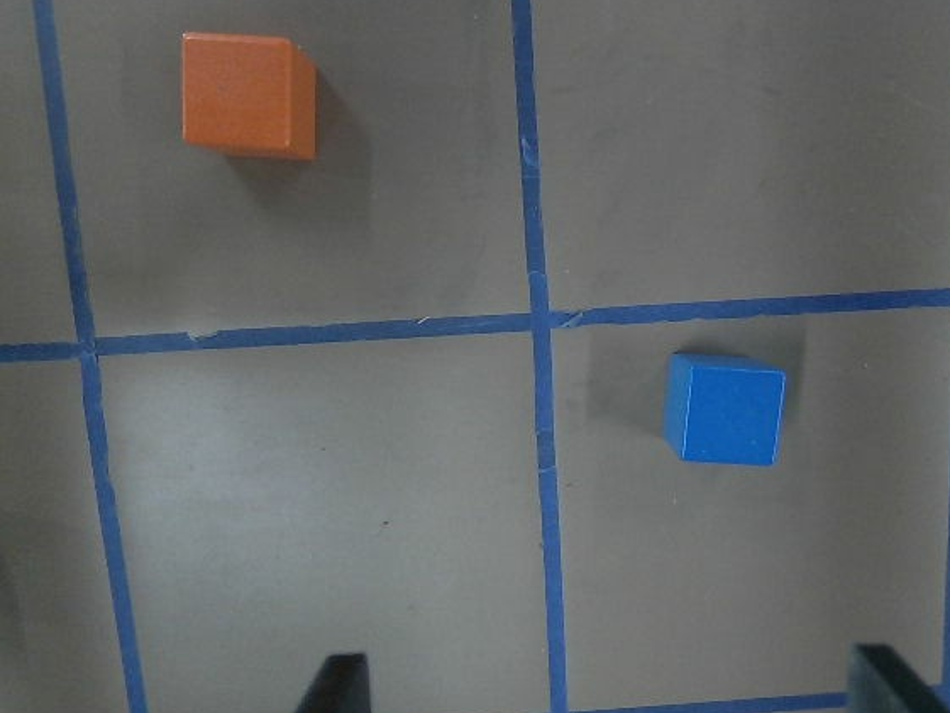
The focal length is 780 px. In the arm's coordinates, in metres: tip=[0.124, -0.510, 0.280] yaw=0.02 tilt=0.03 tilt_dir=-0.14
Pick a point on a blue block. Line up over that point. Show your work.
Blue block: pixel (723, 400)
Going straight down, the gripper lands at: (554, 438)
Offset right in the image ≈ 0.083 m
Offset up in the image ≈ 0.026 m
Image right, in the arm's axes = (cos(yaw), sin(yaw)) = (cos(0.02), sin(0.02)) = (1.000, 0.020)
Image up, in the arm's axes = (-sin(yaw), cos(yaw)) = (-0.020, 1.000)
Move = offset right × image right + offset up × image up = 0.083 × (1.000, 0.020) + 0.026 × (-0.020, 1.000) = (0.082, 0.028) m
Goal = tip + move = (0.124, -0.510) + (0.082, 0.028) = (0.206, -0.482) m
Distance to move = √(0.082² + 0.028²) = 0.087 m
Lined up to begin with (within 0.02 m)? 0.087 ≥ 0.02, so no
